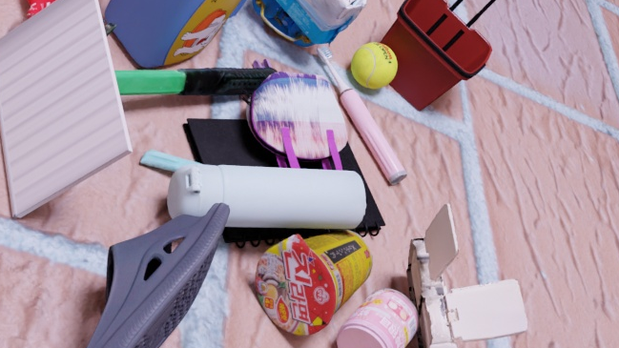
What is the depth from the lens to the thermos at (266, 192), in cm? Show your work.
Edges: (166, 195), (367, 202)
Real size across the view ~ 21.5 cm
Size in pixels = sqrt((367 - 166)**2 + (202 - 195)**2) = 201 px
Focal length ~ 880 px
Distance from the camera = focal length * real size / size in pixels = 880 * 21.5 / 201 = 94.1 cm
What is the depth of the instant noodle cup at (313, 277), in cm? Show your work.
Edges: (255, 273), (370, 273)
Real size across the view ~ 12.5 cm
Size in pixels = 370 - 255 = 115 px
Distance from the camera = focal length * real size / size in pixels = 880 * 12.5 / 115 = 95.7 cm
